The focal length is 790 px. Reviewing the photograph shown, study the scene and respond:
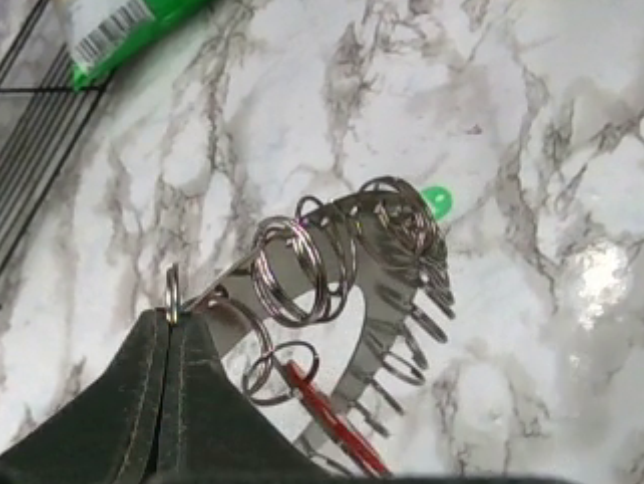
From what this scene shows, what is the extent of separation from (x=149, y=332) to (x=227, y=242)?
1.304 feet

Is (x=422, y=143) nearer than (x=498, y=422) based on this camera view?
No

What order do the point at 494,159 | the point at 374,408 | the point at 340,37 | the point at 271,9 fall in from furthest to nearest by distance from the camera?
the point at 271,9 → the point at 340,37 → the point at 494,159 → the point at 374,408

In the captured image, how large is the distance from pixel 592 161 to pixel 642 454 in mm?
153

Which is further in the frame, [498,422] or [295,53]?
[295,53]

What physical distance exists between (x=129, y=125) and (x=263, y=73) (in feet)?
0.438

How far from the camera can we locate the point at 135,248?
57.0cm

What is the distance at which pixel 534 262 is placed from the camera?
1.362ft

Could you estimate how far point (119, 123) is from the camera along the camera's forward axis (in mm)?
660

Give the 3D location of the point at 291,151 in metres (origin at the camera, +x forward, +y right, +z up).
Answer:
(0.540, -0.022, 0.062)

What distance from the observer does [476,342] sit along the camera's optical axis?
407 millimetres

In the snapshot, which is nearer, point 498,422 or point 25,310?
point 498,422

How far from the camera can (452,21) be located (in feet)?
1.730

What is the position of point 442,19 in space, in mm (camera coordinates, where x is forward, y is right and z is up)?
(533, 78, 147)

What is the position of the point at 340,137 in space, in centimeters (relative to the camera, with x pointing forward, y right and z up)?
(52.4, 1.1, 6.9)

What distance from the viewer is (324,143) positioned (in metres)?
0.528

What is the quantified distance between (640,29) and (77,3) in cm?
42.7

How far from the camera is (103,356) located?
53.0 cm

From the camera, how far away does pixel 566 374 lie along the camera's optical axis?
379 mm

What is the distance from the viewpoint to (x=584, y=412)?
0.368 metres

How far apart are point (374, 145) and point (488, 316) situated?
0.476 feet

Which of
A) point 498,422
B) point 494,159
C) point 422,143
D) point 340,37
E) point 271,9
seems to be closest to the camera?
point 498,422

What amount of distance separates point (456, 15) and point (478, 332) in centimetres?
22.7
